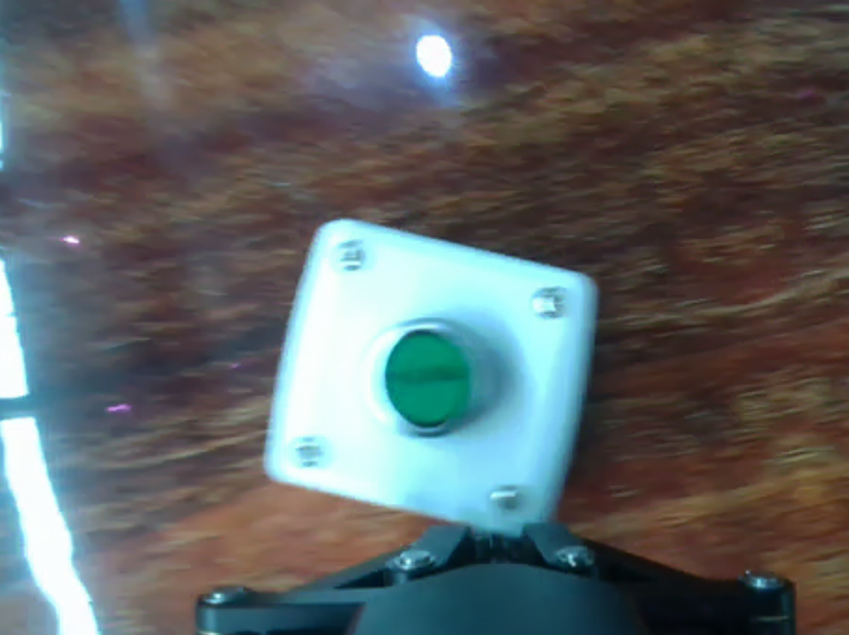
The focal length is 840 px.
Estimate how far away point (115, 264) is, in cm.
29.1
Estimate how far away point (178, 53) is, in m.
0.294
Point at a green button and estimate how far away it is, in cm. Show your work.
Position in the image: (427, 372)
Endpoints: (428, 331), (428, 426)
Size in pixels = 426 - 331 = 95 px
Physical size ≈ 2.3 cm
Depth = focal length * physical size / size in pixels = 840 * 2.3 / 95 = 20.3 cm
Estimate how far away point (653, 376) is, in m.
0.288
